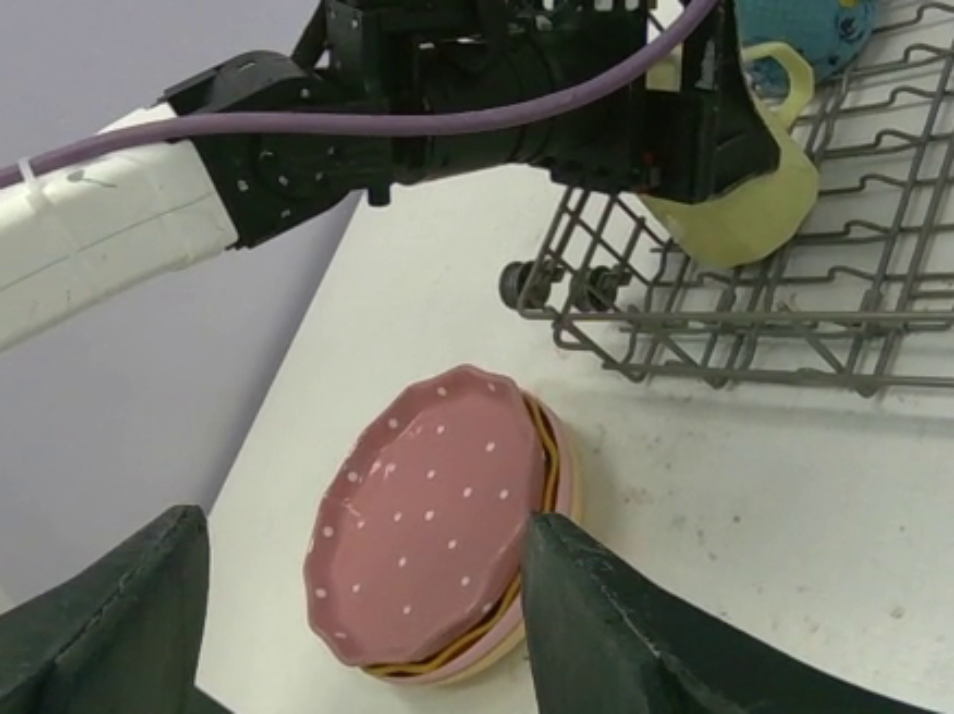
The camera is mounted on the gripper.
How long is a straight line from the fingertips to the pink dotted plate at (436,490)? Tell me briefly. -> The pink dotted plate at (436,490) is located 44.3 cm from the end effector's fingertips.
